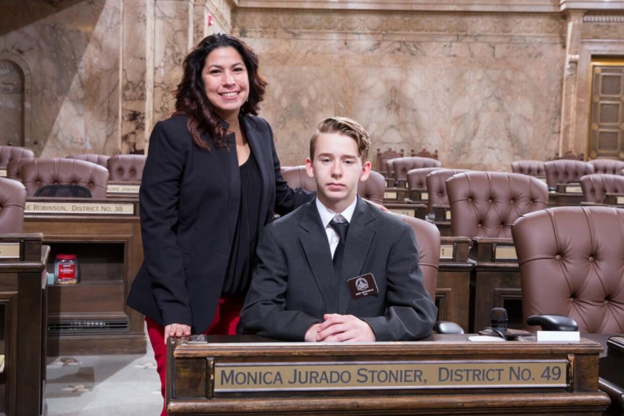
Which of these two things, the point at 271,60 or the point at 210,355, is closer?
the point at 210,355

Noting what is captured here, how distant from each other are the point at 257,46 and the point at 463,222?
1045 centimetres

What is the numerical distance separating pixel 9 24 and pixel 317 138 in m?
10.7

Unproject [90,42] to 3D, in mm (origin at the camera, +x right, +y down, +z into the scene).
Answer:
(-3264, -2441, 10953)

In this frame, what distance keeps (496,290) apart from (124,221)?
2457 millimetres

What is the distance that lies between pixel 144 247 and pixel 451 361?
1032 millimetres

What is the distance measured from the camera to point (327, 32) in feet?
48.9

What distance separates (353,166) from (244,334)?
557 mm

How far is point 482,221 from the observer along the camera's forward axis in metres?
5.23

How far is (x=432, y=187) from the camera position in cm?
648

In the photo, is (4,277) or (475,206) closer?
(4,277)

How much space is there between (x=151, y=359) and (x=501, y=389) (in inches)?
138

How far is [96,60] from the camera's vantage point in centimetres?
1095

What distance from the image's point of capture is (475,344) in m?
1.64

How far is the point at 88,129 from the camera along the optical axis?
11.1 m

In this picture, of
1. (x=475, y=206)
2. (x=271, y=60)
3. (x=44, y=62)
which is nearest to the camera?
(x=475, y=206)

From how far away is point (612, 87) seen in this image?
1495cm

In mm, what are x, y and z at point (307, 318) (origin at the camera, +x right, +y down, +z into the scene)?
(-11, 290, 1947)

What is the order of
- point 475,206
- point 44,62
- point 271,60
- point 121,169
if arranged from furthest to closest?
1. point 271,60
2. point 44,62
3. point 121,169
4. point 475,206

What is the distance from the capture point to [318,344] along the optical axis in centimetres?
162

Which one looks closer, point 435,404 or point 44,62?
point 435,404

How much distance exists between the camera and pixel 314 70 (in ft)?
48.9

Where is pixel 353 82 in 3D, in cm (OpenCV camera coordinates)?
(84, -253, 1495)
